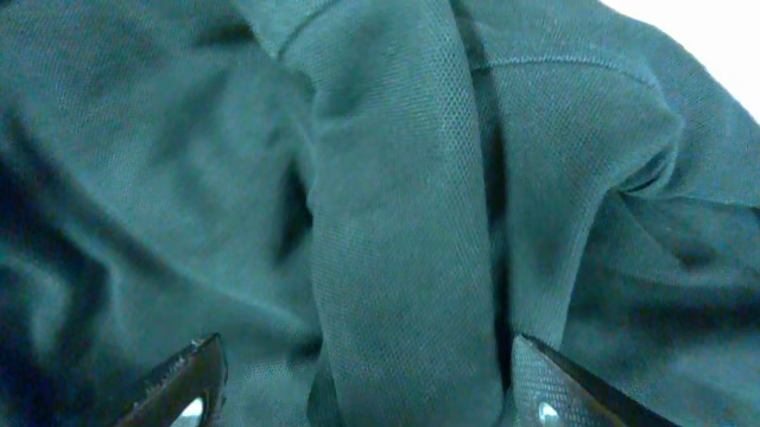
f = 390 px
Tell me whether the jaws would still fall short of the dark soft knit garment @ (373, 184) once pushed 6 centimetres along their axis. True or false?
False.
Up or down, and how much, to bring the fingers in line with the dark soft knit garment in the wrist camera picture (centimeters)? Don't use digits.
Four centimetres up.
